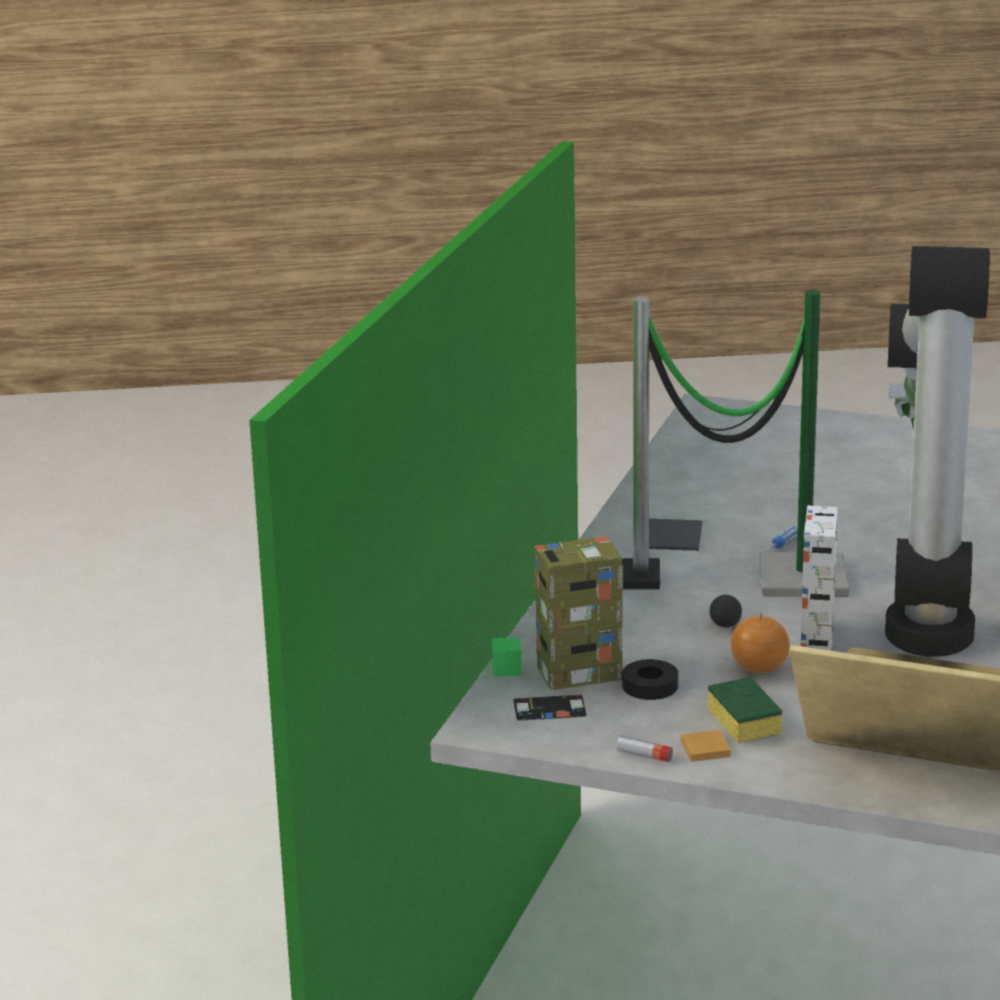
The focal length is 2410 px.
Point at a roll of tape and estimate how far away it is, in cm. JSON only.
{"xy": [650, 679], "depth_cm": 298.4}
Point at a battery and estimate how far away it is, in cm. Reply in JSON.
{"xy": [644, 748], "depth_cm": 284.3}
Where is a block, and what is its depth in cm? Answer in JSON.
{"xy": [506, 657], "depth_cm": 302.7}
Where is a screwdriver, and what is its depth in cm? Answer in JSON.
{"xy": [783, 538], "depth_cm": 334.5}
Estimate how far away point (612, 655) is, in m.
3.00
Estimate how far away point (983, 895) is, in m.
4.03
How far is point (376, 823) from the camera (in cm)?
329.5
